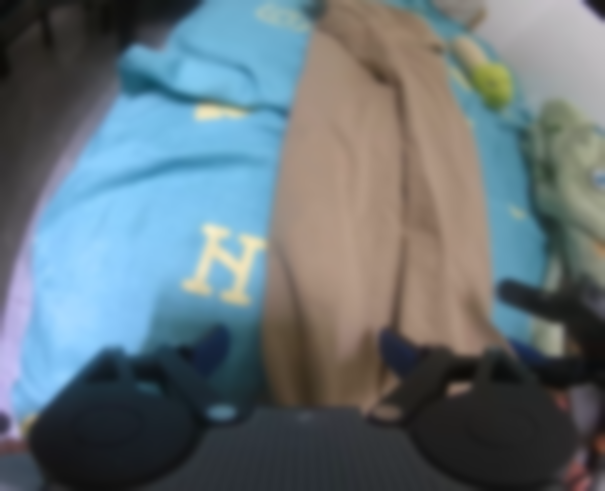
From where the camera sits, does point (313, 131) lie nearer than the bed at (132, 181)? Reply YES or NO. NO.
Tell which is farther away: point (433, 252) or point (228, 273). Point (433, 252).
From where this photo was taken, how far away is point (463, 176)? Roughly 27.7 cm.
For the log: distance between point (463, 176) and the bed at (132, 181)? Roughly 32.5 cm.
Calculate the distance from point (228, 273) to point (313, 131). Roughly 13.4 cm.
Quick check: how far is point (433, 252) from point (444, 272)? Roughly 1.9 cm.
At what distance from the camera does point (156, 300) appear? Roughly 15.4 cm.
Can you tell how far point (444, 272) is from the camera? Roughly 21.8 cm.
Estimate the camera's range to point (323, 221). Roughly 19.3 cm.
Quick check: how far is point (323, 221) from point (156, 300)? Roughly 12.2 cm.
